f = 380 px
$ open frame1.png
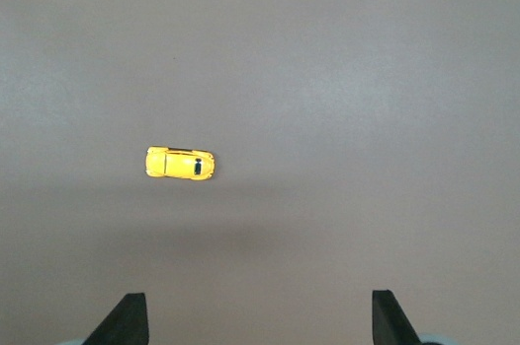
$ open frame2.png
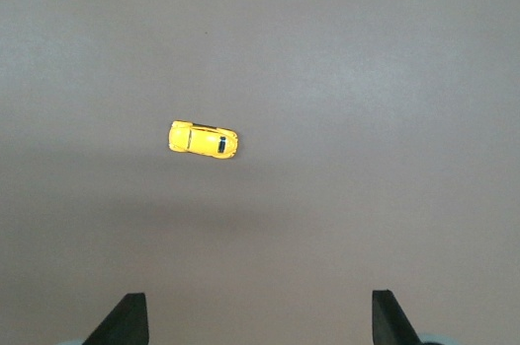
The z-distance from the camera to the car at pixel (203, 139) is 57 centimetres.
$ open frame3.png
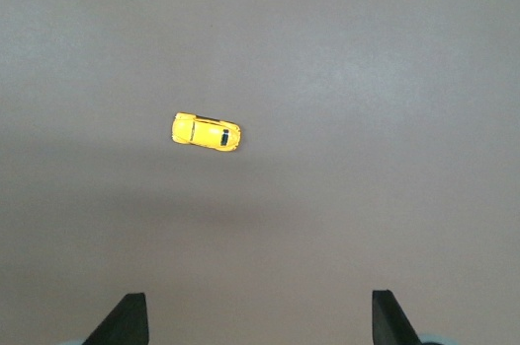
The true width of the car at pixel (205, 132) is 4 centimetres.
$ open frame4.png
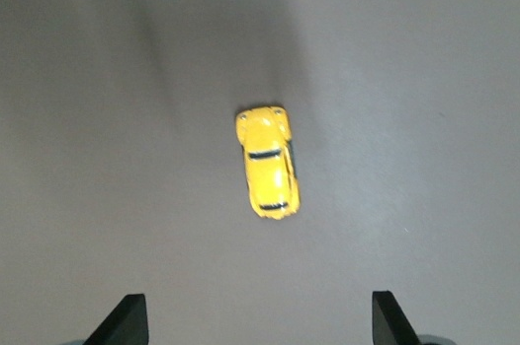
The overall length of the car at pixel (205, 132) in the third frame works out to 10 centimetres.
